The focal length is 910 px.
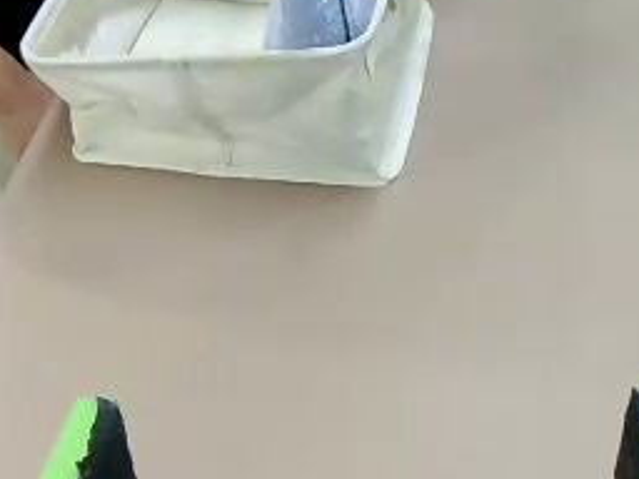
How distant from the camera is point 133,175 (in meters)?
0.72

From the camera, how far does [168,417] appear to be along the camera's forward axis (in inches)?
23.53

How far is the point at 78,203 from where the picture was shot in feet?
2.35

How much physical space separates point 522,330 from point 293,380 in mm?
158

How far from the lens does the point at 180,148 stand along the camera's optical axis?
70.2cm

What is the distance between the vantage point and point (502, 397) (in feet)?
1.88

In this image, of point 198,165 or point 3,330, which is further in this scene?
point 198,165

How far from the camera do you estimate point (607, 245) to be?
0.63m

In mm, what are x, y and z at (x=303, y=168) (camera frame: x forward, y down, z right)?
(685, -54, -12)

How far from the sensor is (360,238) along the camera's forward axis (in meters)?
0.66

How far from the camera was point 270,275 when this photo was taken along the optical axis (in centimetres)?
65.2

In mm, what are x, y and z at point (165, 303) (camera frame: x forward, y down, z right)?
(652, 47, -112)

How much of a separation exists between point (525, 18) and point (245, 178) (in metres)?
0.29

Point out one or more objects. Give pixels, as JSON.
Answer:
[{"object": "baskets", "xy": [233, 36]}]

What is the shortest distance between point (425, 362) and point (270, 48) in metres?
0.24

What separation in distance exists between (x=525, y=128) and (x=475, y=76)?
70mm

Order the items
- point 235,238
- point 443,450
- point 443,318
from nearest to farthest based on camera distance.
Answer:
1. point 443,450
2. point 443,318
3. point 235,238

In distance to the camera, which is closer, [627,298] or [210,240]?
[627,298]
